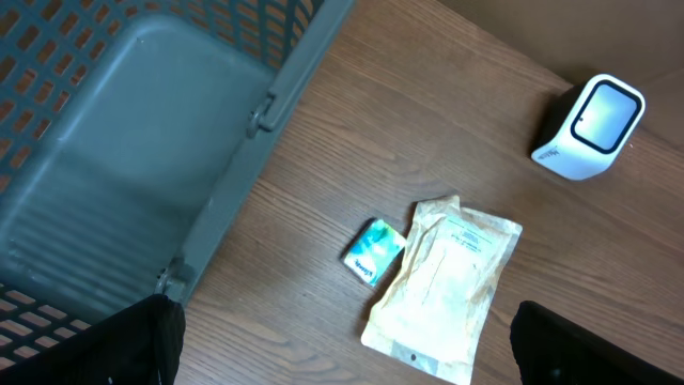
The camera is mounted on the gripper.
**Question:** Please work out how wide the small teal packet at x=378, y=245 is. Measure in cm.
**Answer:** Somewhere near 5.0cm.

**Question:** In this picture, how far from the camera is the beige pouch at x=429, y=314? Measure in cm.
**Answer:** Close to 43.6cm.

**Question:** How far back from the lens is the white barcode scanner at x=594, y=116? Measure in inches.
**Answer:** It's about 18.1in away.

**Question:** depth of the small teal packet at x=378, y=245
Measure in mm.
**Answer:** 440mm or so.

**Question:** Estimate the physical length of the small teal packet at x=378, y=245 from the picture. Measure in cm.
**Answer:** Around 7.4cm long.

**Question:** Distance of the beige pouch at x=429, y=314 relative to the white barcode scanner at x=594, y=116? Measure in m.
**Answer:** I get 0.344m.

